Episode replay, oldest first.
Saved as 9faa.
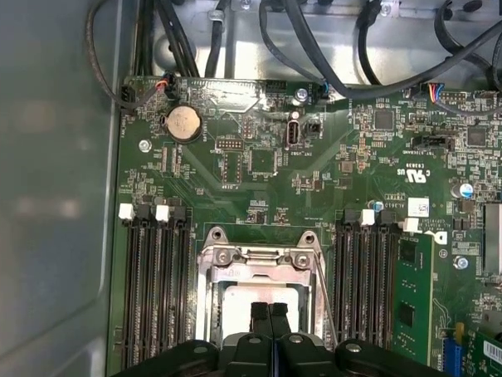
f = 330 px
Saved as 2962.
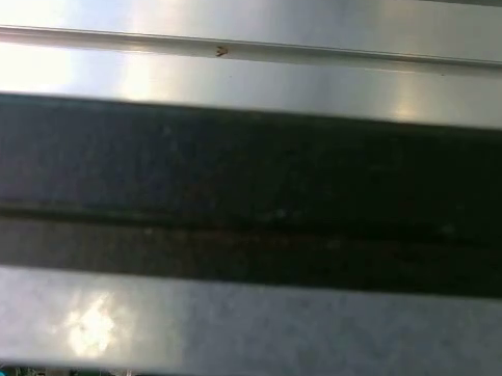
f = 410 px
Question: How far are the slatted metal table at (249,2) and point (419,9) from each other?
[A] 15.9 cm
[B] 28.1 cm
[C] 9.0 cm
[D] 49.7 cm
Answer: [C]

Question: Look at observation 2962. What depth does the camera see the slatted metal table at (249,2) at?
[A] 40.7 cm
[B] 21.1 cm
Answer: [B]

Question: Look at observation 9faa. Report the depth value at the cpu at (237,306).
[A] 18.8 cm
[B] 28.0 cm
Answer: [A]

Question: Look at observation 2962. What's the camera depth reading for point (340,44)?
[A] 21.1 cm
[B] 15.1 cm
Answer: [A]

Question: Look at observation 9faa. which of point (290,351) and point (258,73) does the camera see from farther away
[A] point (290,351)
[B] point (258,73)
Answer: [B]

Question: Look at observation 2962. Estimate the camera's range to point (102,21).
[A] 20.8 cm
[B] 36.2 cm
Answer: [A]

